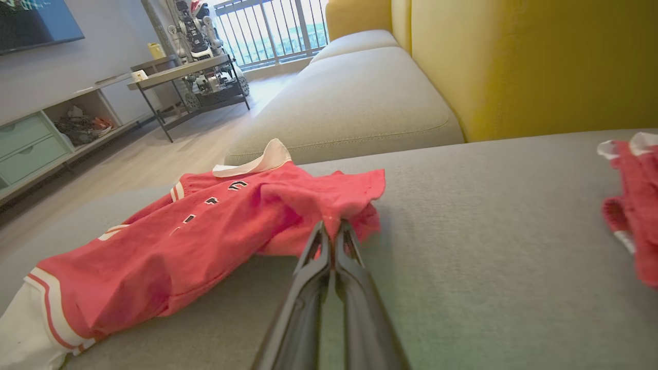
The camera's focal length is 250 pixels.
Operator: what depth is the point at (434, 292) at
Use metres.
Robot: 0.163 metres
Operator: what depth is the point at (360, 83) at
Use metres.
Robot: 0.718 metres
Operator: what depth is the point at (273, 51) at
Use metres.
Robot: 2.888 metres
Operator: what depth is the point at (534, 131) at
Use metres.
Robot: 0.402 metres
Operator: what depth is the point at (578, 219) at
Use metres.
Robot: 0.185 metres
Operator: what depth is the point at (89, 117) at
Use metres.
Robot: 1.806 metres
